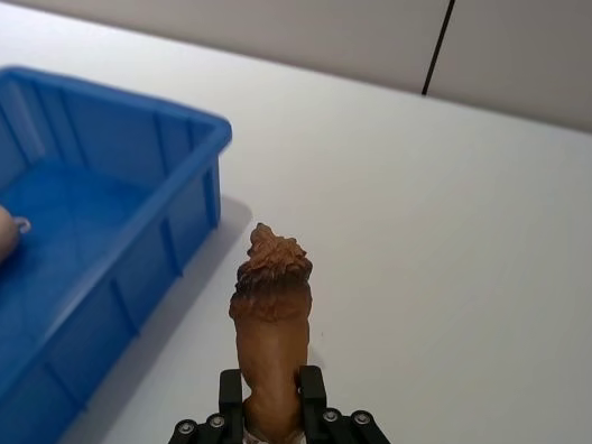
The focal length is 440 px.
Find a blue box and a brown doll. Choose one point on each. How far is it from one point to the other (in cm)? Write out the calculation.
Blue box: pixel (109, 168), depth ≈ 32.5 cm
Brown doll: pixel (271, 302), depth ≈ 16.3 cm
Difference in the image plane ≈ 14.4 cm
Depth difference = 32.5 - 16.3 = 16.2 cm
Distance = sqrt(difference in the image plane^2 + depth difference^2) = sqrt(14.4^2 + 16.2^2) = 21.7 cm
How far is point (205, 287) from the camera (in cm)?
27.2
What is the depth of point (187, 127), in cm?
26.7
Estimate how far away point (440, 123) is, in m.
0.384
